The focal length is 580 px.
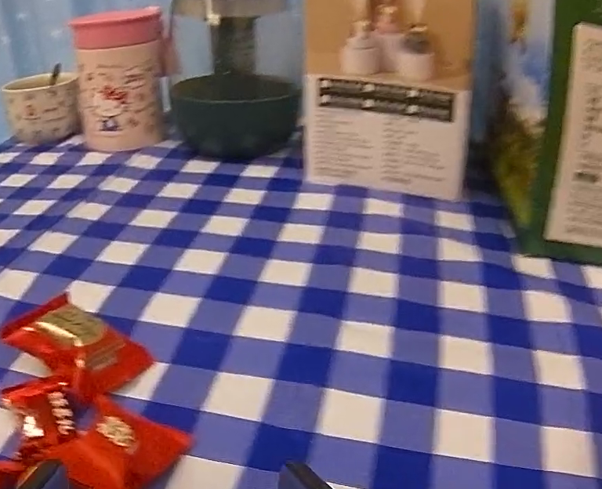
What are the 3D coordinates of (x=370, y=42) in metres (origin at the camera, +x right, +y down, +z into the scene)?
(0.058, -0.155, 0.434)

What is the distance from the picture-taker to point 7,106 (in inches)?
22.40

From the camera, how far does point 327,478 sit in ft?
0.766

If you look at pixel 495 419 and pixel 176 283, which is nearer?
pixel 495 419

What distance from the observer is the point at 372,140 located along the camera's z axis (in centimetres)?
47.0

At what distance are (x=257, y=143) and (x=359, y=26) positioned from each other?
153 mm

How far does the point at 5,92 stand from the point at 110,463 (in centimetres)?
49.8

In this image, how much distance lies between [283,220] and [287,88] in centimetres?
16.5

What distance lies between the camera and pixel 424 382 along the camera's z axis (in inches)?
11.28

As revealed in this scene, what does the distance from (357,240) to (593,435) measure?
0.680ft

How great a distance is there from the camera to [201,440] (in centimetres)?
24.9

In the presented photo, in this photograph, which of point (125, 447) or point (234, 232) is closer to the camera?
point (125, 447)

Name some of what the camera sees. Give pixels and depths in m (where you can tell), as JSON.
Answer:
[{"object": "pink-lidded tumbler", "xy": [121, 81], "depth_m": 0.535}, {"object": "dark glass teapot", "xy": [233, 77]}, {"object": "small cup", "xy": [41, 104], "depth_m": 0.563}, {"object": "white carton", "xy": [389, 77], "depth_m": 0.443}]

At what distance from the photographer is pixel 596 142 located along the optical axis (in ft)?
1.162

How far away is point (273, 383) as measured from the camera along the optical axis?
28.2cm

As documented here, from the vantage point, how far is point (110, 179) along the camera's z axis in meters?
0.494

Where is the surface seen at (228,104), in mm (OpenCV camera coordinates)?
(-60, -124, 507)

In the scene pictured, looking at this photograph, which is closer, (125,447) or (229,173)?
(125,447)
